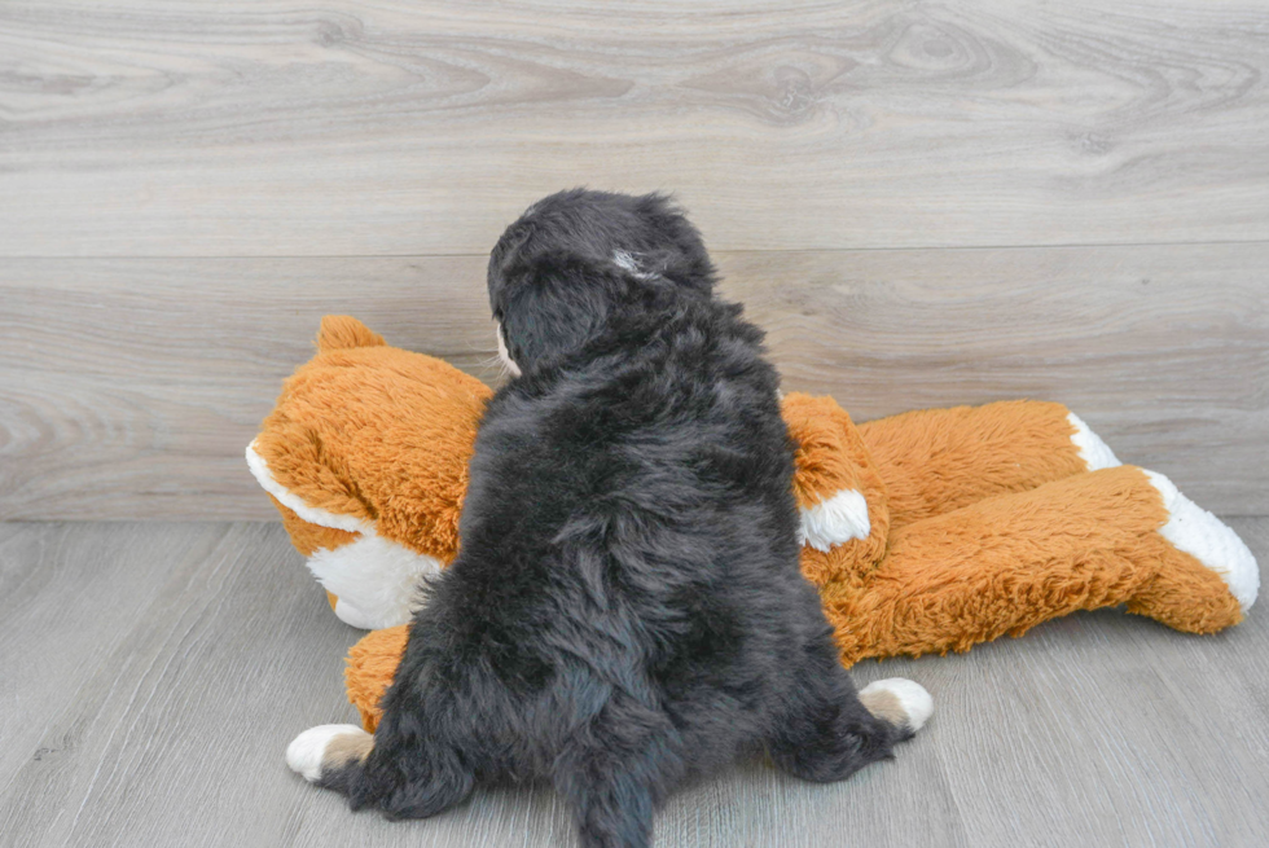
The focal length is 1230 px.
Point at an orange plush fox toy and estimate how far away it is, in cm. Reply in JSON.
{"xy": [861, 510], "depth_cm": 60.8}
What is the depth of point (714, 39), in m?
0.678
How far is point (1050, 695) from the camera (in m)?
0.620
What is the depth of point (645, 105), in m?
0.690
